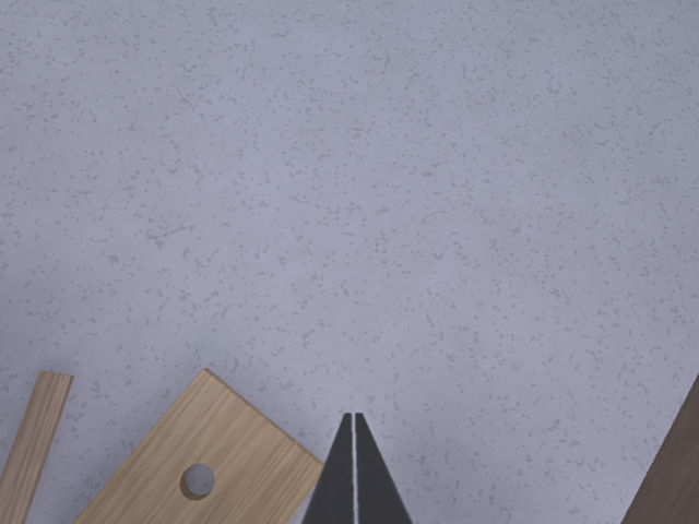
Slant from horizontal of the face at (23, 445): 0°
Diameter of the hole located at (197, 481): 1.9cm
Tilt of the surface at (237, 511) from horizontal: 0°
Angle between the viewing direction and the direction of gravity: 15°
